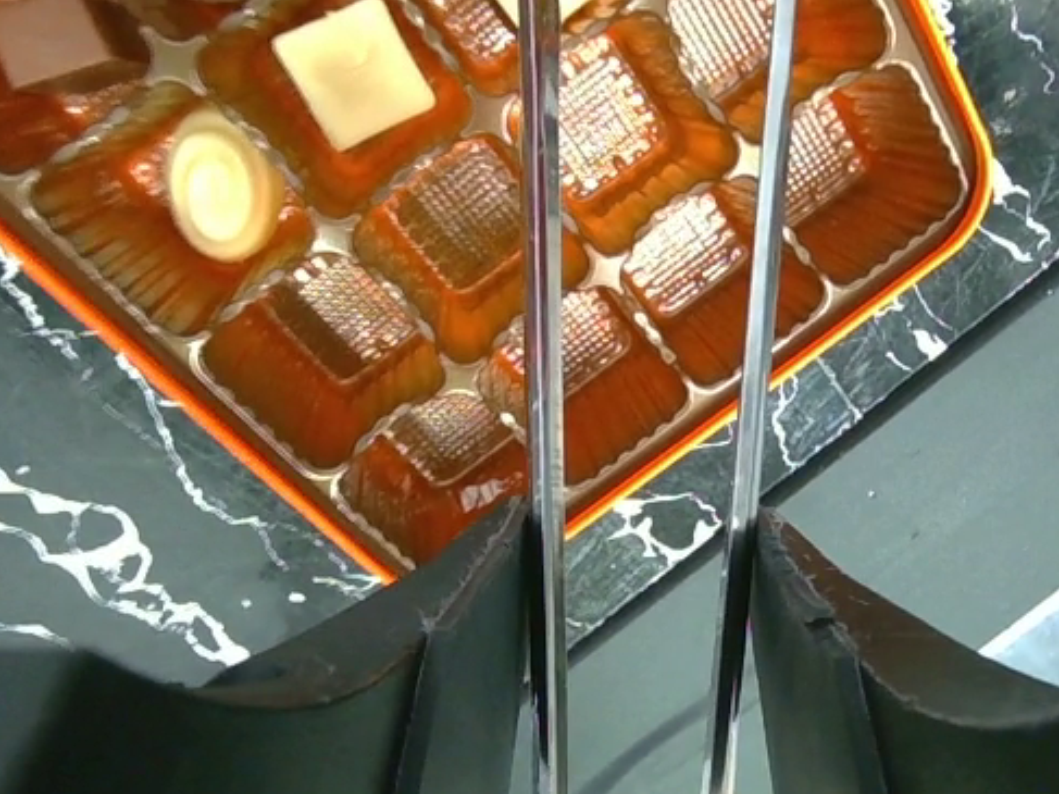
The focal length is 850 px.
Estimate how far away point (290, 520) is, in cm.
26.0
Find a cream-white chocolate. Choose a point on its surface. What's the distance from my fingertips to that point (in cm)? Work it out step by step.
Where the fingertips would meet: at (642, 527), depth: about 14.9 cm
Cream-white chocolate: at (349, 61), depth: about 19.4 cm
Forward = object depth - fingertip depth = 19.4 - 14.9 = 4.5 cm
Right of the fingertips: about -6.8 cm
Down from the fingertips: about -10.1 cm
Total distance = sqrt(forward^2 + right^2 + down^2) = sqrt(4.5^2 + (-6.8)^2 + (-10.1)^2) = 13.0 cm
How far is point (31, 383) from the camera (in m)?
0.227
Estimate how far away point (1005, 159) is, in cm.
26.6
